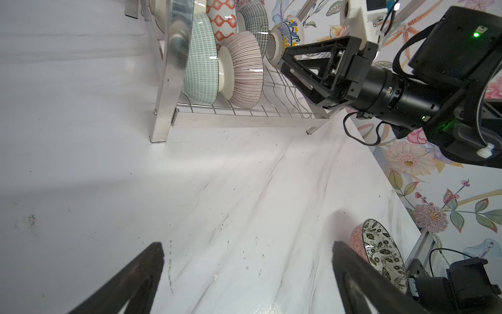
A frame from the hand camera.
if the hand moves 0.2 meters straight ahead, does it still fall short of the blue-white yellow-centred bowl located at column 282, row 38
A: Yes
B: No
Answer: A
I'd like to know the vertical offset, gripper frame, from my fingers' line to the blue-white yellow-centred bowl located at column 282, row 38.
A: 0.126 meters down
B: 0.126 meters up
Answer: B
what's the side-to-side gap from the fingers to the blue-white yellow-centred bowl located at column 282, row 38
A: 0.085 meters right
B: 0.085 meters left
Answer: A
